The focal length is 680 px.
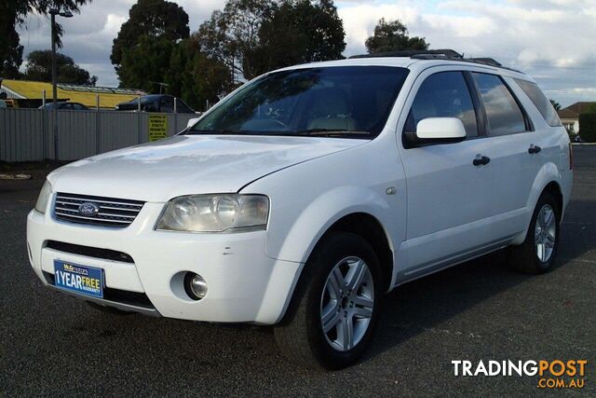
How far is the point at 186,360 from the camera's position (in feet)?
12.5

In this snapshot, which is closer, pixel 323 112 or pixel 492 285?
pixel 323 112

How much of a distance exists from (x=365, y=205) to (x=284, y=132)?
0.89 metres

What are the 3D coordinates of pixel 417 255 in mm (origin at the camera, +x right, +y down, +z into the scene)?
(735, 349, 4176)

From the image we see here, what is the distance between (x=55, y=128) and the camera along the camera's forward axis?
1856 centimetres

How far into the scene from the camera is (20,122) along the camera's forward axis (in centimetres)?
1800

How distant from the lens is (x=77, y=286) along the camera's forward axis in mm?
3520

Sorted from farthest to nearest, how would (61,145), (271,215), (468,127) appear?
1. (61,145)
2. (468,127)
3. (271,215)

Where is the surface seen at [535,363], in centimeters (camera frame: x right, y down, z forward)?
(132, 92, 378)

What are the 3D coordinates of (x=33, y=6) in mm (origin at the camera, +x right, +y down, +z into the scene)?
(-6382, -4643, 16375)

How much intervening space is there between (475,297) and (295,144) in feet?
6.91

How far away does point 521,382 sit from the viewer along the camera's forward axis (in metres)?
3.55

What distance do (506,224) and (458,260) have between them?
0.66m

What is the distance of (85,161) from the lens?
157 inches

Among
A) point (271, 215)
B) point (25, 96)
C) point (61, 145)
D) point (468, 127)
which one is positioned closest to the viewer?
point (271, 215)

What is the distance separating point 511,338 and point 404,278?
29.8 inches

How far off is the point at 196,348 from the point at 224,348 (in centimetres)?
17

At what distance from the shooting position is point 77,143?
19547mm

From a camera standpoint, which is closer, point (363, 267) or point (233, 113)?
point (363, 267)

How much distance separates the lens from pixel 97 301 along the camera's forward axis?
352 centimetres

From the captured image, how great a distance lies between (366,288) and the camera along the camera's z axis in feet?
12.5

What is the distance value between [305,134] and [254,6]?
3035 centimetres

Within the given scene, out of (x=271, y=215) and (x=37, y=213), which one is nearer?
(x=271, y=215)
